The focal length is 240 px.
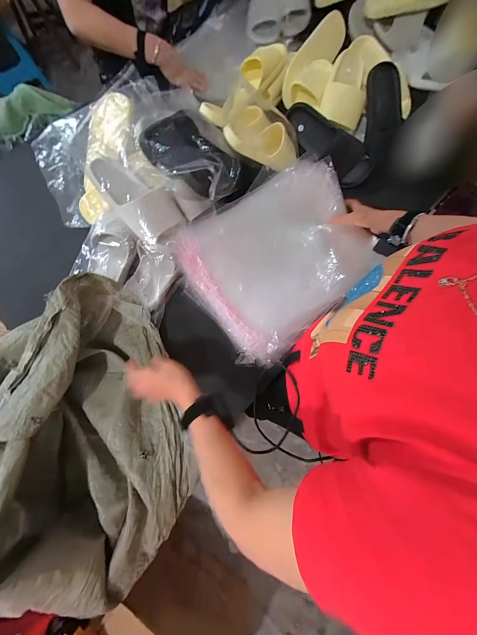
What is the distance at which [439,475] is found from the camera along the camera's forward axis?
0.123 metres

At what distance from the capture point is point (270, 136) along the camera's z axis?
62.0cm

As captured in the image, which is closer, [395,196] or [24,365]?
[24,365]

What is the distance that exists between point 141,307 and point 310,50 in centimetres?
86.9

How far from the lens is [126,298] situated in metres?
0.550

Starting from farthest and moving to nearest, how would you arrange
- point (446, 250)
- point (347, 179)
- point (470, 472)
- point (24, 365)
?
point (347, 179), point (24, 365), point (446, 250), point (470, 472)

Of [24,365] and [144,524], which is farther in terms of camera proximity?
[144,524]

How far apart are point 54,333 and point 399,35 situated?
3.930 feet

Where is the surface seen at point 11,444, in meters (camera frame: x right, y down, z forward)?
(-0.361, 0.203, 0.385)

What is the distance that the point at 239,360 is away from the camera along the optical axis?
0.538m

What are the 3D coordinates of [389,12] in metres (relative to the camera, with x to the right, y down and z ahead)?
(0.430, -0.869, 0.688)

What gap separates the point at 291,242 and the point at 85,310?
1.653 ft

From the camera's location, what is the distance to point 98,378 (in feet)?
1.758

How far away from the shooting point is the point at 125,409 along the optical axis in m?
0.492

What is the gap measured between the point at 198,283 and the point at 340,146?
0.518 m

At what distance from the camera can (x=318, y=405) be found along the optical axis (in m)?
0.334

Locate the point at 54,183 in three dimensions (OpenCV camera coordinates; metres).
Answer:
(-0.471, -0.344, 0.620)

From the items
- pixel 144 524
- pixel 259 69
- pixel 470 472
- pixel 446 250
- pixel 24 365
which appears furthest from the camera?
pixel 259 69

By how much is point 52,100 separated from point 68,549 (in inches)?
64.60

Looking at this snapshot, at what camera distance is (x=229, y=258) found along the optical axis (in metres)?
0.558

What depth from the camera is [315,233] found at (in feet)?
1.955

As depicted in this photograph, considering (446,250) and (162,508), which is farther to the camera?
(162,508)

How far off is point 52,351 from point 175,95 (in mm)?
620
